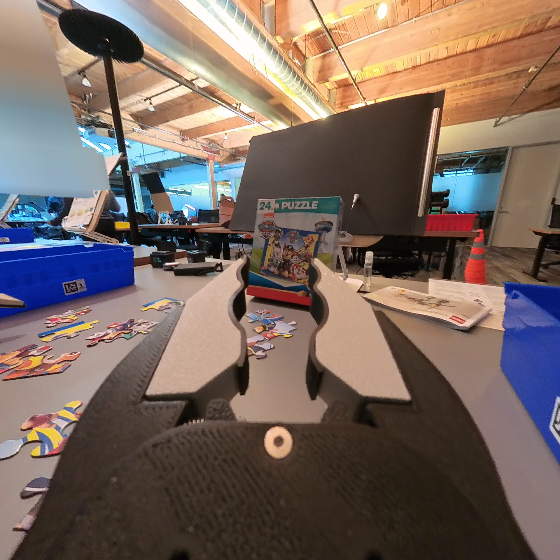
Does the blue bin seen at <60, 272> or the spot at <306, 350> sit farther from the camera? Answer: The blue bin seen at <60, 272> is the more distant one.
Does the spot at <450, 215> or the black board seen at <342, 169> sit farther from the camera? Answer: The spot at <450, 215> is the more distant one.
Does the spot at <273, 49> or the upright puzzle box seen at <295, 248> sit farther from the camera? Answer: The spot at <273, 49> is the more distant one.
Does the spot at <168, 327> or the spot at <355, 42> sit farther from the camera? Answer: The spot at <355, 42> is the more distant one.
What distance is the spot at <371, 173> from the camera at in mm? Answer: That's 475 mm.
